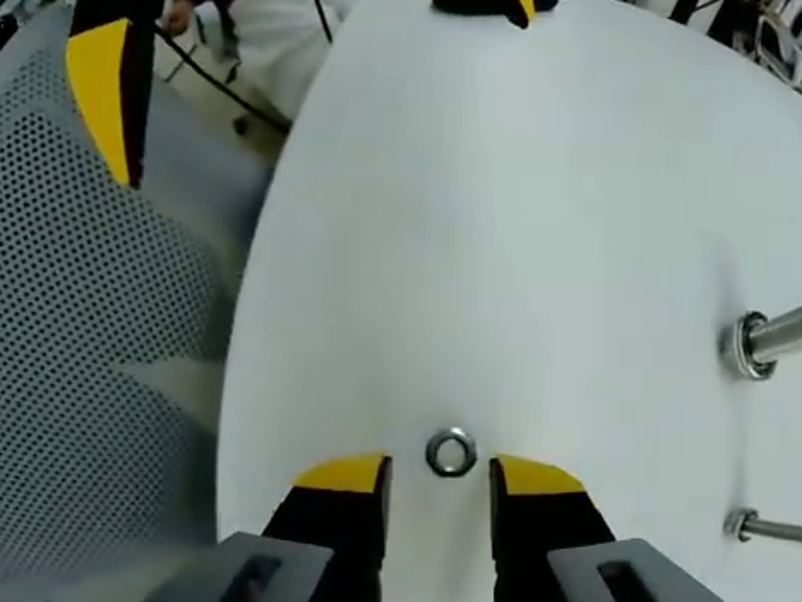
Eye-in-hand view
How wide is the small washer at (x=453, y=451) where the fingers would close on it? Give it in millimeters.
=> Approximately 20 mm.
Where along the depth axis is the small washer at (x=453, y=451), counting from the camera? Give it in millimeters.
=> Approximately 133 mm.
